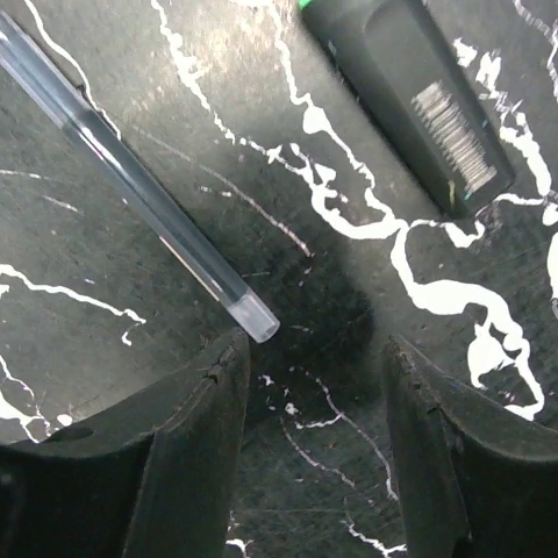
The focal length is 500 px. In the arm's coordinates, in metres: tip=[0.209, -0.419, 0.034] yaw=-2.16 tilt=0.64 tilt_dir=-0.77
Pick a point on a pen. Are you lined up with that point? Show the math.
Pen: pixel (20, 57)
Going straight down, the gripper lands at: (308, 328)
Error right in the picture ≈ -0.074 m
Error up in the picture ≈ 0.078 m
Picture right, in the arm's axes = (cos(yaw), sin(yaw)) = (cos(-2.16), sin(-2.16)) = (-0.556, -0.831)
Picture up, in the arm's axes = (-sin(yaw), cos(yaw)) = (0.831, -0.556)
Move = error right · picture right + error up · picture up = -0.074 · (-0.556, -0.831) + 0.078 · (0.831, -0.556) = (0.106, 0.018) m
Target = tip + move = (0.209, -0.419) + (0.106, 0.018) = (0.315, -0.401) m
Distance to move = √(0.106² + 0.018²) = 0.108 m
Lined up (within 0.02 m)? 0.108 ≥ 0.02, so no
